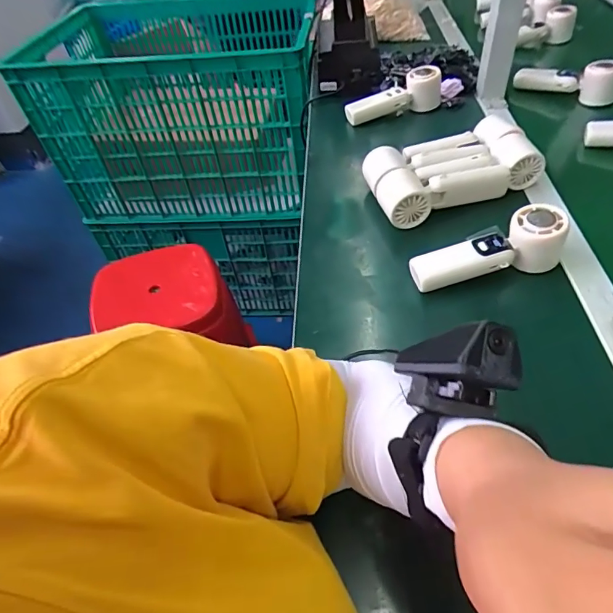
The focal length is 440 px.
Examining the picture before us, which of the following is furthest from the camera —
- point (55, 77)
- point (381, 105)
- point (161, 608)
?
point (55, 77)

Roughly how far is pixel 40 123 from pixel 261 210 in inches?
21.42

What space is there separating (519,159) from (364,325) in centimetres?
31.4

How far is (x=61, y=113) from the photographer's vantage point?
1048 millimetres

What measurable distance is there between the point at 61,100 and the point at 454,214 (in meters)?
0.927

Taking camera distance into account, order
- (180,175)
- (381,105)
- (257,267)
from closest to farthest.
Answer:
(381,105), (180,175), (257,267)

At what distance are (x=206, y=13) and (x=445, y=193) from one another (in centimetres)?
109.9

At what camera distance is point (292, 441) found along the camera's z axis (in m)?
0.257

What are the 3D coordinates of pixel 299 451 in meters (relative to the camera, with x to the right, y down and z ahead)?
(-0.004, 0.086, 0.260)

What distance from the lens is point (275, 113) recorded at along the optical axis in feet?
3.657

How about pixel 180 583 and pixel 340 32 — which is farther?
pixel 340 32

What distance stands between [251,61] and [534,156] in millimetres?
610

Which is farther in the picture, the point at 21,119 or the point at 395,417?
the point at 21,119

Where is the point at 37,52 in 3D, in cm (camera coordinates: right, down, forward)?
(-65.6, -62.0, 113.0)

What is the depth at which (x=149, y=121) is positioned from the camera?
3.456 feet

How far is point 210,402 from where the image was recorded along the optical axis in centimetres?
21.7

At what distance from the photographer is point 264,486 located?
245 millimetres

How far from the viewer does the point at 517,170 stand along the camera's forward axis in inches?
21.95

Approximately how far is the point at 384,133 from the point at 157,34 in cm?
106.7

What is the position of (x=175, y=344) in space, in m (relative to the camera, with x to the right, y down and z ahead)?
(-0.068, 0.020, 0.233)

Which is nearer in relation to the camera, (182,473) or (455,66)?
(182,473)

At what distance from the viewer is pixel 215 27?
1305mm

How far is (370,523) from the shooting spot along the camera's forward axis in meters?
0.323
